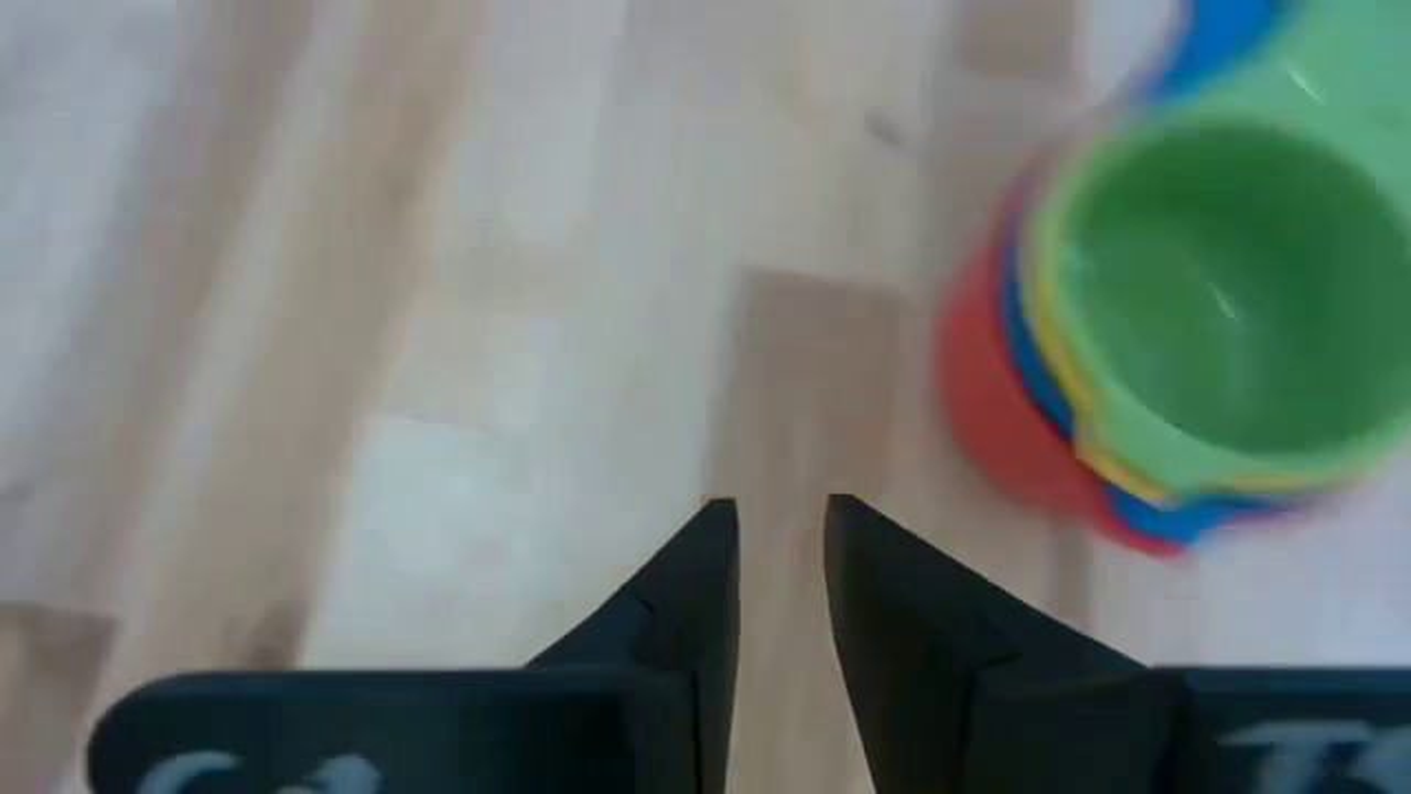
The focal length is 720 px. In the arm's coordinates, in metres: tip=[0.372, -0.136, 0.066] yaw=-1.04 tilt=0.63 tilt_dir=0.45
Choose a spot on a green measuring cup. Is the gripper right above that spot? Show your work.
Green measuring cup: at (1218, 252)
Going straight down, the gripper lands at: (737, 559)
Error right in the image: about 0.101 m
Error up in the image: about 0.062 m
Image right, in the arm's axes = (cos(yaw), sin(yaw)) = (cos(-1.04), sin(-1.04)) = (0.506, -0.862)
Image up, in the arm's axes = (-sin(yaw), cos(yaw)) = (0.862, 0.506)
Move = error right * image right + error up * image up = 0.101 * (0.506, -0.862) + 0.062 * (0.862, 0.506) = (0.105, -0.056) m
New position = tip + move = (0.372, -0.136) + (0.105, -0.056) = (0.477, -0.192) m
Length of the move = sqrt(0.105^2 + (-0.056)^2) = 0.119 m
Lined up (within 0.02 m)? 0.119 >= 0.02, so no
